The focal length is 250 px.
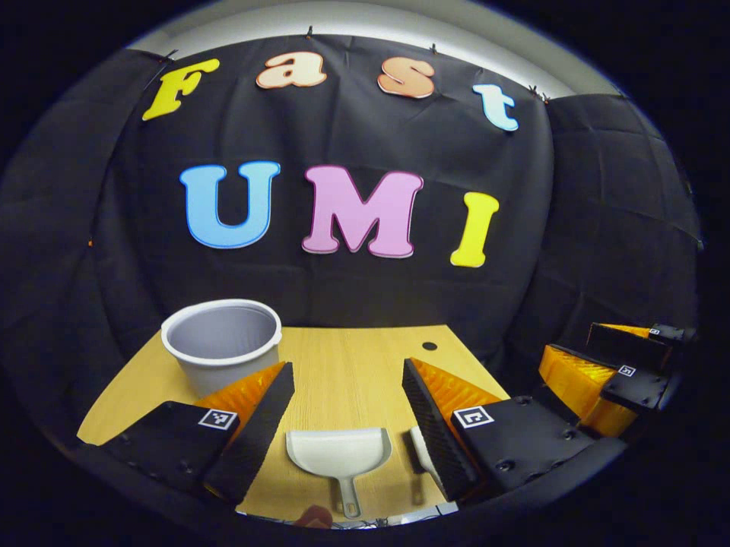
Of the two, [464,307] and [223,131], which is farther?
[464,307]

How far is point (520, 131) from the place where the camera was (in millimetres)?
497

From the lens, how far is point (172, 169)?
42.5cm

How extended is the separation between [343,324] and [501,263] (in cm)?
55.0

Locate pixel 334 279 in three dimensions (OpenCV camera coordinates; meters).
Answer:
(-0.081, 0.018, 0.652)

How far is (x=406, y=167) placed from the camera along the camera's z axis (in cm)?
53.0

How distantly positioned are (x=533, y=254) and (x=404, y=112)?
2.094 feet

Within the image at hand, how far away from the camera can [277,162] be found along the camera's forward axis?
48.2 centimetres

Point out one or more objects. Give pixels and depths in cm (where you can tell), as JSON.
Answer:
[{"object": "grey dustpan", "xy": [338, 453]}, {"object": "pale ribbed garbage bin", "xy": [223, 346]}, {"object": "light wooden table", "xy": [352, 365], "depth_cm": 55.3}]

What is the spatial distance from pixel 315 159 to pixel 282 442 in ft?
2.15

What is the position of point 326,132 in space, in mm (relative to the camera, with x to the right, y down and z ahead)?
(-79, -367, 466)

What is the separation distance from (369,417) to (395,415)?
0.05m

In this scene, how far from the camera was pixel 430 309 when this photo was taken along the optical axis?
29.22 inches

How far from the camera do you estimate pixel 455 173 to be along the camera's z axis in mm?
549

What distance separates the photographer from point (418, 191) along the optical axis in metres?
0.56

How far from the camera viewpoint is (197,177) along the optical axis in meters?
0.45

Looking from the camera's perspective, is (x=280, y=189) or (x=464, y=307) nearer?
(x=280, y=189)
